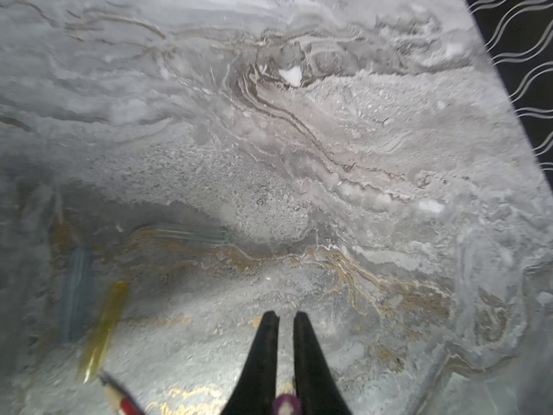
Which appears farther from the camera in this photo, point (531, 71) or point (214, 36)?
point (531, 71)

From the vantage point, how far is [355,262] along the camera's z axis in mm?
187

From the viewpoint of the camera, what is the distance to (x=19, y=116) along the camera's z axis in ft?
0.466

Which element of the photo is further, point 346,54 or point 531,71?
point 531,71

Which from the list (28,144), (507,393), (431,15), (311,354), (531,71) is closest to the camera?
(311,354)

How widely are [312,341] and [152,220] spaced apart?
0.404 ft

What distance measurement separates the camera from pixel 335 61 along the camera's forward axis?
208 millimetres

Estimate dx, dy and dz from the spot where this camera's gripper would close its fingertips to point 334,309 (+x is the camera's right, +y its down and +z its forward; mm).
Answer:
(39, 26, 80)

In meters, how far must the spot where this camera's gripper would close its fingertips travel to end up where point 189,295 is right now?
0.083

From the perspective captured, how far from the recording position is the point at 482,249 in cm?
22.6

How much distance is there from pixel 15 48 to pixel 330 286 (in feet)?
0.823

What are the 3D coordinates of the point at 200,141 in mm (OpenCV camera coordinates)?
(-54, -45, 167)

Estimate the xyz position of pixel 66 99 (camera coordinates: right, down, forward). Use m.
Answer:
(-0.131, -0.064, 0.149)

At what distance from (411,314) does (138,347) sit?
20.1 cm

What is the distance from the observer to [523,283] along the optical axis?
0.235 m

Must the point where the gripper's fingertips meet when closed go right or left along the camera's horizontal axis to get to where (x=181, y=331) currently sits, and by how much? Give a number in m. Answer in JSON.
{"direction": "left", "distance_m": 0.063}

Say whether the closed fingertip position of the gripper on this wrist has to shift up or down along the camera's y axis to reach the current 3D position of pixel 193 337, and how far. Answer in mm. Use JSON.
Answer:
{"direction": "down", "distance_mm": 30}

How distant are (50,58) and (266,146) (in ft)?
0.475

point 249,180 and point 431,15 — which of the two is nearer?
point 249,180

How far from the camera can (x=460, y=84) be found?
0.822ft

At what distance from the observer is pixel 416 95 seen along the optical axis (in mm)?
230

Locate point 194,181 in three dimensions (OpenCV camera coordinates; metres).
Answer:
(-0.056, -0.017, 0.163)

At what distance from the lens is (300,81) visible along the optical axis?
19.5 cm

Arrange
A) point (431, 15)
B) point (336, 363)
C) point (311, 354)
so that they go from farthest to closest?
point (431, 15), point (336, 363), point (311, 354)

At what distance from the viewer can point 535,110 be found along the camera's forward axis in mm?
295

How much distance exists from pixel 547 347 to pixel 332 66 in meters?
0.346
